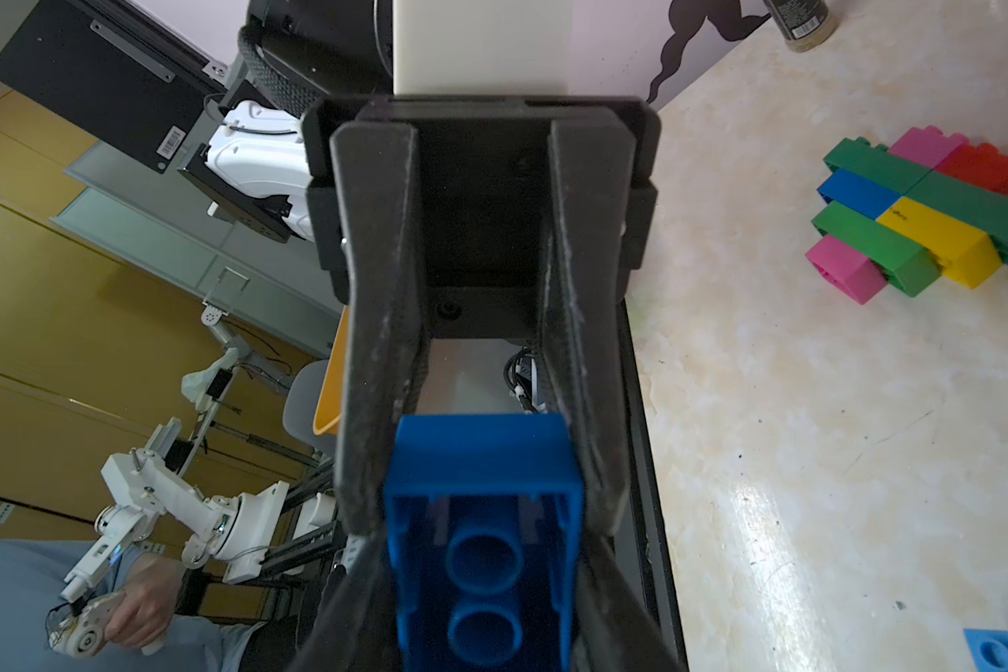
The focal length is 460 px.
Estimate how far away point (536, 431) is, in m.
0.090
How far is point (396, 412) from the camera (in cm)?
8.6
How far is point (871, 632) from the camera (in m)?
0.229
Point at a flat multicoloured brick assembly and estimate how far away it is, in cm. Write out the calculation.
Location: (934, 214)
Edge pixels: (923, 128), (944, 275)
Size in the image = sqrt((944 - 923)^2 + (275 - 128)^2) = 148 px
Real size: about 9.1 cm
Depth = focal length * real size / size in the image = 460 * 9.1 / 148 = 28.3 cm
